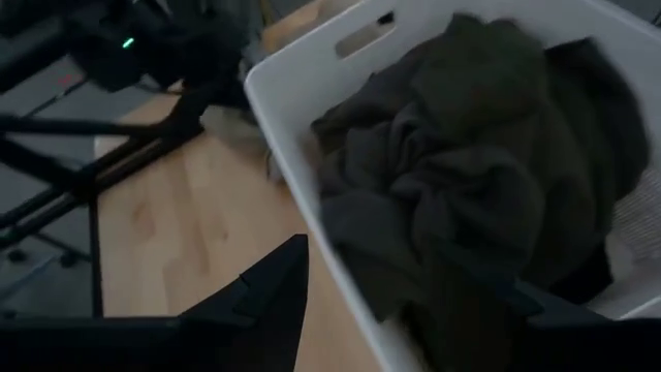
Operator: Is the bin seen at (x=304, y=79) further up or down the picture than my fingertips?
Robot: up
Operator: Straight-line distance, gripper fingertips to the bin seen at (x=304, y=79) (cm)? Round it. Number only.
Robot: 31
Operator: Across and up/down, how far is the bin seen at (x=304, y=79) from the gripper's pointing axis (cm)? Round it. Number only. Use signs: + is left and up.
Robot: (5, 4)
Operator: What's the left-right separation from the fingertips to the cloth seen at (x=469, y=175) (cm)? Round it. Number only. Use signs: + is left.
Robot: -9
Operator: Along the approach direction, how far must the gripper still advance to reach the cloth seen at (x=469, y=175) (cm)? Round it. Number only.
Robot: 15
